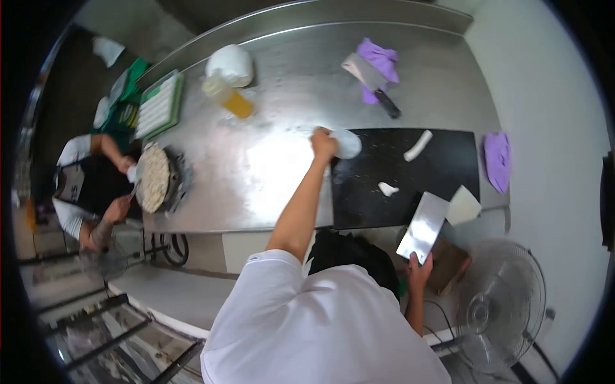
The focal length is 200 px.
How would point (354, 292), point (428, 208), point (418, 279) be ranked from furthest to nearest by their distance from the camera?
point (428, 208) > point (418, 279) > point (354, 292)

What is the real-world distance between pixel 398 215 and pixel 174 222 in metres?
0.913

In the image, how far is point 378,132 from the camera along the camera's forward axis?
1.913 feet

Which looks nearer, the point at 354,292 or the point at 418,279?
the point at 354,292

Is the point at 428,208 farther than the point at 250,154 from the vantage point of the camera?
No

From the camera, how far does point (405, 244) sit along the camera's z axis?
0.521 m

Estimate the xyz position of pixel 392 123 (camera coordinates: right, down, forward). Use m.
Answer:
(0.254, -0.255, 0.578)

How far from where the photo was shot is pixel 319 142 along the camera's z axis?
498 mm

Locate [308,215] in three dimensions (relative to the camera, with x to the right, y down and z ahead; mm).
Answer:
(-14, 31, 412)

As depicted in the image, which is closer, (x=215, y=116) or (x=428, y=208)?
(x=428, y=208)

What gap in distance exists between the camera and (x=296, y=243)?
0.378 meters

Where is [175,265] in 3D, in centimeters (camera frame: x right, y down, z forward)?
(-145.6, 67.3, 158.4)

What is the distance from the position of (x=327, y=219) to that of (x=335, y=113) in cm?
34.2

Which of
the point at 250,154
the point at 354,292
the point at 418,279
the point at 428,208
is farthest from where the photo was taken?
the point at 250,154

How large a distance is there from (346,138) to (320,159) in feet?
0.551

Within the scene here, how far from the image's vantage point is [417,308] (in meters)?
0.423

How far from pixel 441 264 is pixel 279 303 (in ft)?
3.629

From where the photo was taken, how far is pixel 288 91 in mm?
617

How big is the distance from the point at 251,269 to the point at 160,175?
640mm

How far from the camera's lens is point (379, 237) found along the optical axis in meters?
1.366

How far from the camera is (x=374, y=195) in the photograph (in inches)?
22.94

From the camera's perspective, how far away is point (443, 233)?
42.10 inches

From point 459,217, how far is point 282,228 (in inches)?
21.91
